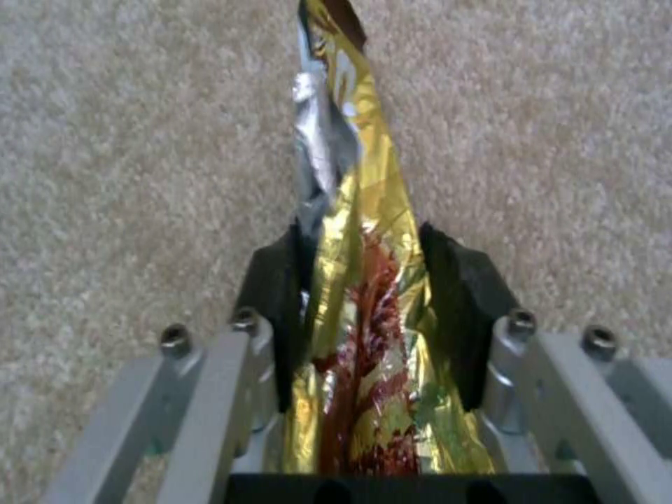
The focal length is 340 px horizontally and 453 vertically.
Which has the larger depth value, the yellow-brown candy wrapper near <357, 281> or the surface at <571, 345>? the yellow-brown candy wrapper near <357, 281>
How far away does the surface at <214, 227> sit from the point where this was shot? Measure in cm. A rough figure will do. approximately 13 cm
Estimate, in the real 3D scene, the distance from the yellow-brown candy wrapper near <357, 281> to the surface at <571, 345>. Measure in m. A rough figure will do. approximately 0.06 m
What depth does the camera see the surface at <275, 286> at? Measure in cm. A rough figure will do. approximately 9 cm
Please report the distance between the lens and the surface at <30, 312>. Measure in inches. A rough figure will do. approximately 4 in
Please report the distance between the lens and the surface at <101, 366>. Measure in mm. approximately 109 mm
